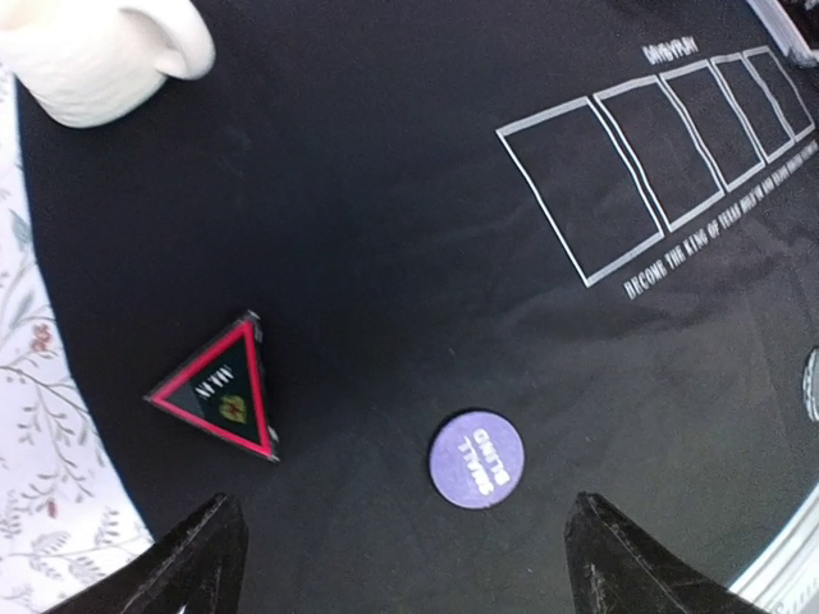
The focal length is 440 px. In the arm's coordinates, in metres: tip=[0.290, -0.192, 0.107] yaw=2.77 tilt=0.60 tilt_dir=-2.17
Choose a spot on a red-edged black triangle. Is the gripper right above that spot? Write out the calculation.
Red-edged black triangle: at (214, 393)
Where the gripper would land: (374, 445)
Error right in the picture ≈ -0.072 m
Error up in the picture ≈ 0.023 m
Picture right, in the arm's axes = (cos(yaw), sin(yaw)) = (cos(2.77), sin(2.77)) = (-0.932, 0.363)
Picture up, in the arm's axes = (-sin(yaw), cos(yaw)) = (-0.363, -0.932)
Move = error right × picture right + error up × picture up = -0.072 × (-0.932, 0.363) + 0.023 × (-0.363, -0.932) = (0.059, -0.048) m
New position = tip + move = (0.290, -0.192) + (0.059, -0.048) = (0.349, -0.240) m
Distance to move = √(0.059² + (-0.048)²) = 0.076 m
Lined up (within 0.02 m)? 0.076 ≥ 0.02, so no
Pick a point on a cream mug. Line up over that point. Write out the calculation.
Cream mug: at (92, 58)
Where the gripper would land: (374, 445)
Error right in the picture ≈ -0.140 m
Error up in the picture ≈ 0.171 m
Picture right, in the arm's axes = (cos(yaw), sin(yaw)) = (cos(2.77), sin(2.77)) = (-0.932, 0.363)
Picture up, in the arm's axes = (-sin(yaw), cos(yaw)) = (-0.363, -0.932)
Move = error right × picture right + error up × picture up = -0.140 × (-0.932, 0.363) + 0.171 × (-0.363, -0.932) = (0.068, -0.210) m
New position = tip + move = (0.290, -0.192) + (0.068, -0.210) = (0.358, -0.402) m
Distance to move = √(0.068² + (-0.210)²) = 0.221 m
Lined up to begin with (within 0.02 m)? 0.221 ≥ 0.02, so no
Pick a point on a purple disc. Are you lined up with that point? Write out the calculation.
Purple disc: at (476, 457)
Where the gripper would land: (374, 445)
Error right in the picture ≈ 0.049 m
Error up in the picture ≈ -0.008 m
Picture right, in the arm's axes = (cos(yaw), sin(yaw)) = (cos(2.77), sin(2.77)) = (-0.932, 0.363)
Picture up, in the arm's axes = (-sin(yaw), cos(yaw)) = (-0.363, -0.932)
Move = error right × picture right + error up × picture up = 0.049 × (-0.932, 0.363) + (-0.008) × (-0.363, -0.932) = (-0.043, 0.025) m
New position = tip + move = (0.290, -0.192) + (-0.043, 0.025) = (0.247, -0.167) m
Distance to move = √((-0.043)² + 0.025²) = 0.050 m
Lined up (within 0.02 m)? 0.050 ≥ 0.02, so no
